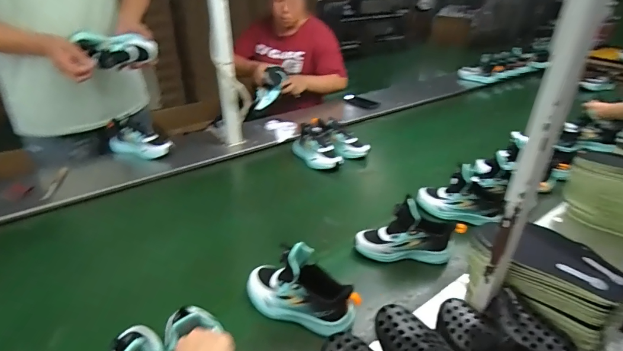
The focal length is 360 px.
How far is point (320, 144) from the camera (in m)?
1.174
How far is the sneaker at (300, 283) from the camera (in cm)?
65.0
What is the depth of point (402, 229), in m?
0.757
